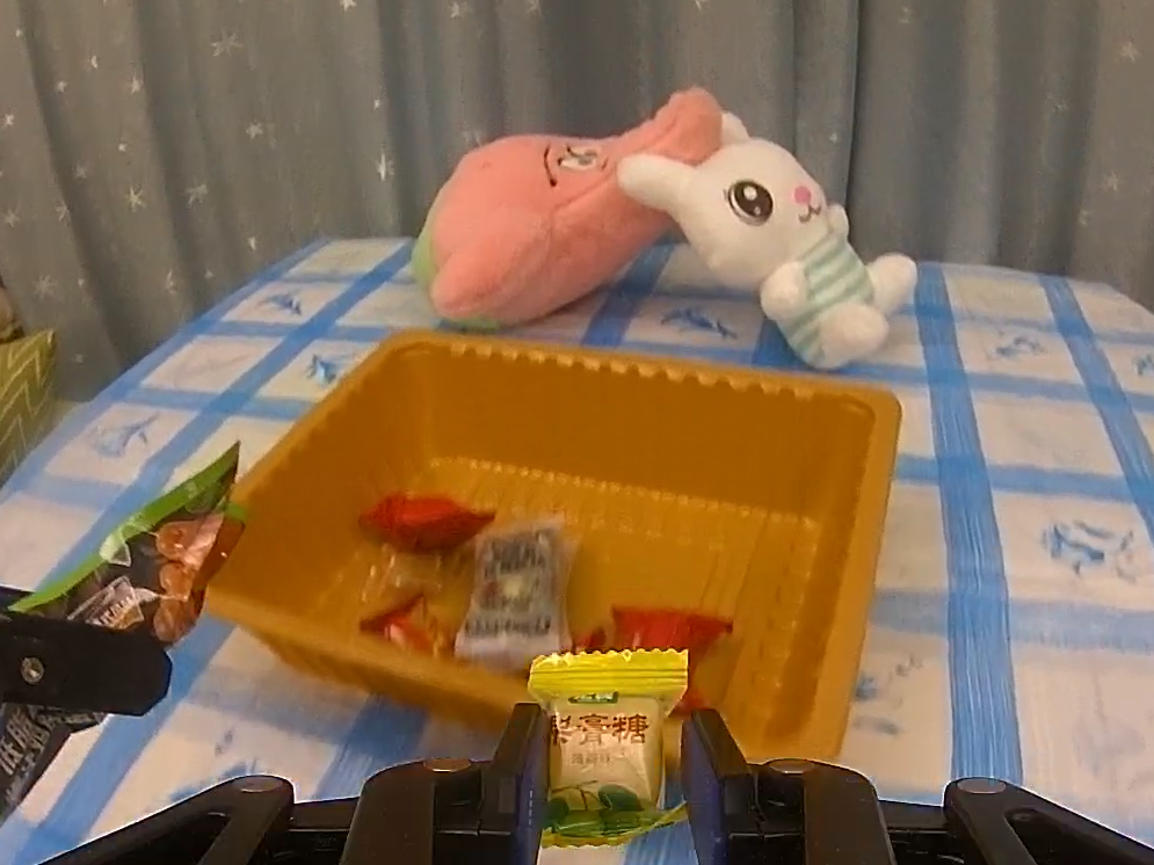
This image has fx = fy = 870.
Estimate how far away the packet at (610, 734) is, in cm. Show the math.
Physical span: about 3.2 cm
Endpoints: (607, 651), (614, 842)
Span in pixels = sqrt((614 - 607)^2 + (842 - 651)^2) = 191 px
Depth = focal length * physical span / span in pixels = 870 * 3.2 / 191 = 14.6 cm
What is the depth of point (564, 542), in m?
0.387
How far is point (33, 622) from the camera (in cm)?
13.3
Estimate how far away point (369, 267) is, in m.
0.735
